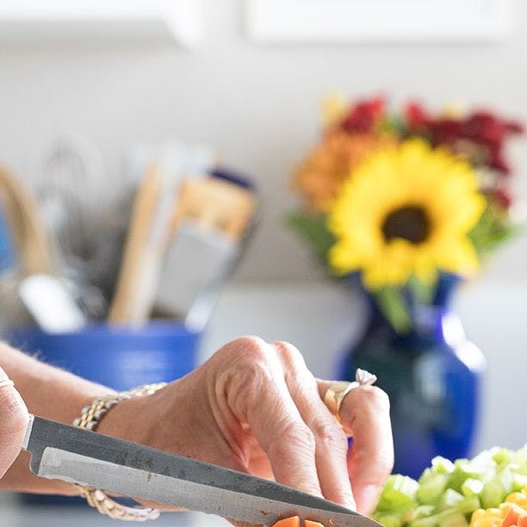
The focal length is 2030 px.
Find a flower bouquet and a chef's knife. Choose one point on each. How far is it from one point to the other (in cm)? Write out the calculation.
Flower bouquet: at (404, 197), depth ≈ 173.7 cm
Chef's knife: at (163, 474), depth ≈ 97.8 cm
Offset across the image ≈ 24.5 cm
Depth offset = 173.7 - 97.8 = 75.9 cm
Distance = sqrt(offset across the image^2 + depth offset^2) = sqrt(24.5^2 + 75.9^2) = 79.8 cm
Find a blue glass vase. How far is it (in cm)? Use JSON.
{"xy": [424, 379], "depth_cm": 176.8}
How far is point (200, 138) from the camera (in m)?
1.93
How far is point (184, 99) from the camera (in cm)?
193.1
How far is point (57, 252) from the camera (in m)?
1.83
